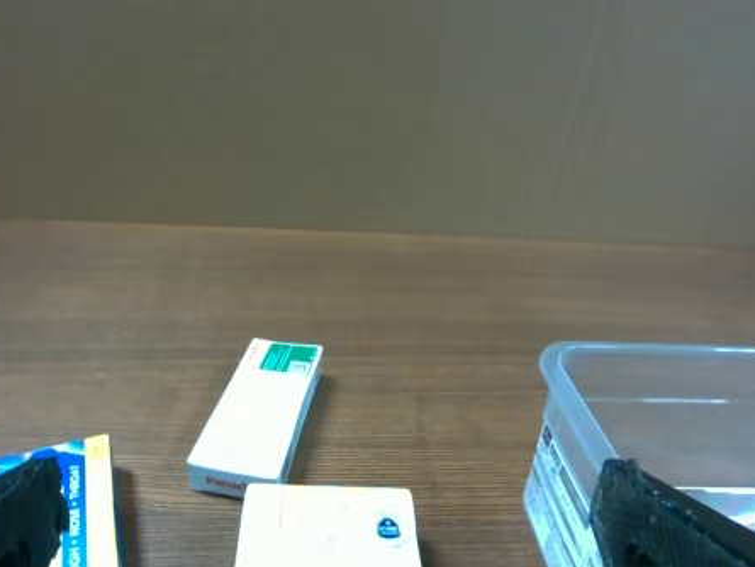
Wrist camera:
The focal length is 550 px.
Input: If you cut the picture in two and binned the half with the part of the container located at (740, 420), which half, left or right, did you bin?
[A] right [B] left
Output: [A]
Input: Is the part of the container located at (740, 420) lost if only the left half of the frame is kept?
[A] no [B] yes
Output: [B]
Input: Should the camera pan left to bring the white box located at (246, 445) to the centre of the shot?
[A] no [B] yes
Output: [B]
